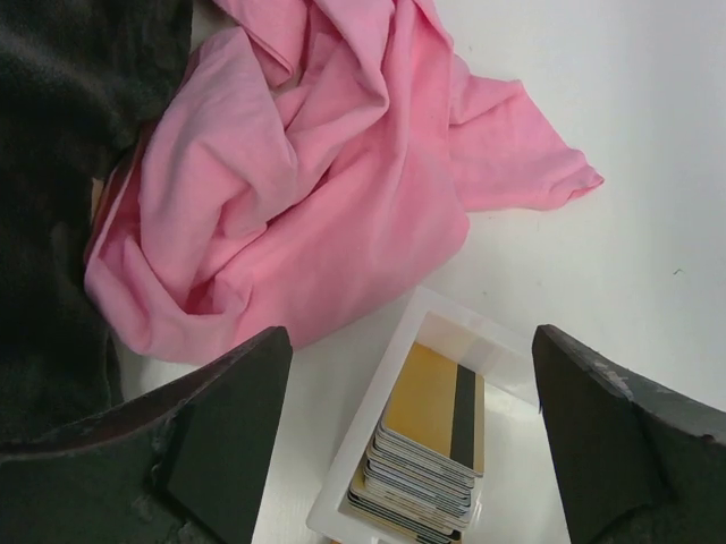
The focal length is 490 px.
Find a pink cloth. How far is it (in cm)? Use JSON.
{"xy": [237, 244], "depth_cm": 27.8}
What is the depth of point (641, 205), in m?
0.395
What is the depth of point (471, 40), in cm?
39.9
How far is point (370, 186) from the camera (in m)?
0.301
